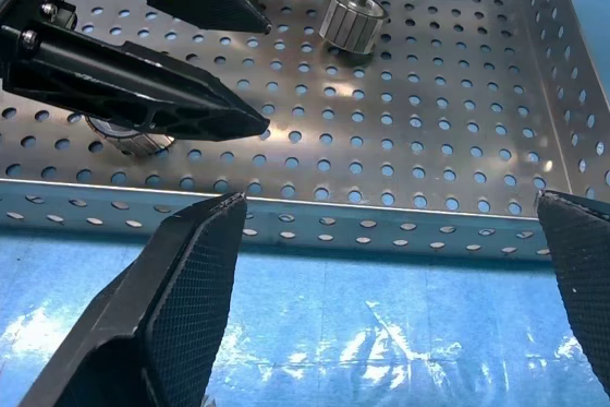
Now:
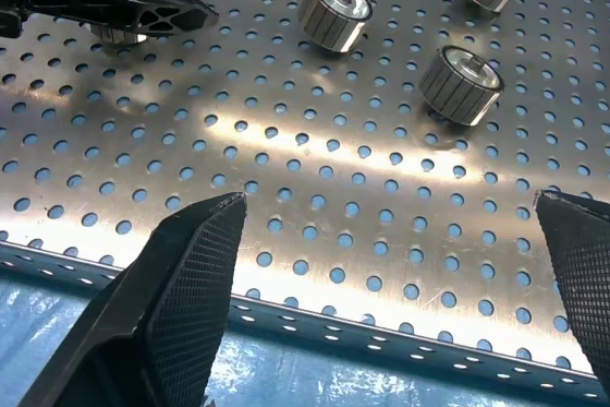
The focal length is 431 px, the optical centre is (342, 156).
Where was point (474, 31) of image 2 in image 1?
out of view
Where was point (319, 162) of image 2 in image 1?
hidden
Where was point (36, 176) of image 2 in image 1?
out of view
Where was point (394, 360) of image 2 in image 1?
[312, 251]
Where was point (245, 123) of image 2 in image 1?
hidden
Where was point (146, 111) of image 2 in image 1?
hidden
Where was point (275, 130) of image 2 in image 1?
hidden
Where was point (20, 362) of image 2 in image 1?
out of view
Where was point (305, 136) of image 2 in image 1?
hidden
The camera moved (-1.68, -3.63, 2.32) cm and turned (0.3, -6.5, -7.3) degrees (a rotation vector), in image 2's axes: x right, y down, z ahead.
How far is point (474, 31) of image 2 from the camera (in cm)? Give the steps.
In image 1: out of view, so can't triangulate
Depth ~ 26.2 cm
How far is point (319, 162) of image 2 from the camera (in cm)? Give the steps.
In image 1: hidden, so can't triangulate
Depth ~ 20.0 cm
